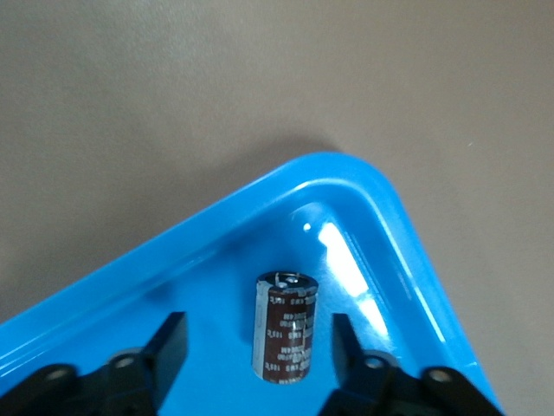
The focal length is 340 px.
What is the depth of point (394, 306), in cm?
17.3
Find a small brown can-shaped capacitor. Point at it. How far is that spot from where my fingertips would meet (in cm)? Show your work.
Where the fingertips would meet: at (258, 338), depth ≈ 16.4 cm
Small brown can-shaped capacitor: at (286, 328), depth ≈ 15.1 cm
Ahead = object depth - fingertip depth = 15.1 - 16.4 = -1.3 cm
Right of the fingertips ≈ 1.4 cm
Down from the fingertips ≈ -1.0 cm
Distance = √(ahead² + right² + down²) = √((-1.3)² + 1.4² + (-1.0)²) = 2.2 cm
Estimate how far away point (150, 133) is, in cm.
16.2
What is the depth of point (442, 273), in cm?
18.6
